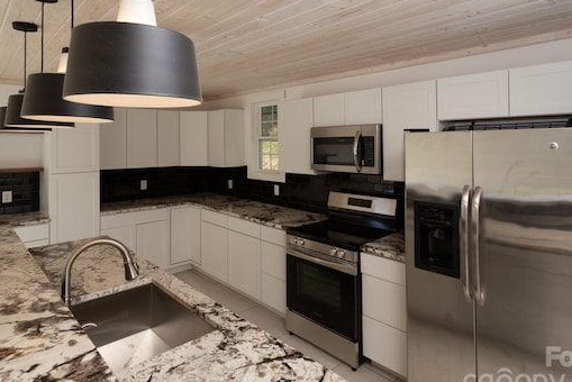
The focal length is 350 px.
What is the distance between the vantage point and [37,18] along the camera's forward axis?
2.02 m

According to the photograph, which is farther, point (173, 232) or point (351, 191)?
point (173, 232)

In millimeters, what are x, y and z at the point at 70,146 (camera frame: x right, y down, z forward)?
(-2252, -473, 3732)

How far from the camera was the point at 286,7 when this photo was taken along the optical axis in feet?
5.89

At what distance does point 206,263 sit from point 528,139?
12.1ft

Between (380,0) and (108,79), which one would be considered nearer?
(108,79)

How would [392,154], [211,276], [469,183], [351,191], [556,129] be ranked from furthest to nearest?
[211,276], [351,191], [392,154], [469,183], [556,129]

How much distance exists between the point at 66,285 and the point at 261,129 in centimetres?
285

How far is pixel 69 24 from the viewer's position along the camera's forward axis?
2.12 metres

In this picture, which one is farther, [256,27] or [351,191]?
[351,191]

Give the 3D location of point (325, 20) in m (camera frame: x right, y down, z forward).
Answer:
(0.23, -1.00, 1.97)

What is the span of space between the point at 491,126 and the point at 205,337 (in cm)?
223

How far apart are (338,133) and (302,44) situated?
0.82 metres

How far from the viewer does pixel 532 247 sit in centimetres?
169

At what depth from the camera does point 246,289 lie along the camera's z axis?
376 centimetres

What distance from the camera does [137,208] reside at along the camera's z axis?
4.20 meters

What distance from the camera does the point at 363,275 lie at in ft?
8.33

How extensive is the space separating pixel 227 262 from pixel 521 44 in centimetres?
339

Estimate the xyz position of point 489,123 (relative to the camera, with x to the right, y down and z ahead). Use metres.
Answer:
(1.42, -0.48, 2.33)

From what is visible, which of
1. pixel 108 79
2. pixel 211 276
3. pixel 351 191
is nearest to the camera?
pixel 108 79

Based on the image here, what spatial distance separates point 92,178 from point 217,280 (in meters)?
1.81

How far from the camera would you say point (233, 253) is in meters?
3.91

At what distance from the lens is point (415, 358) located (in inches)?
86.0
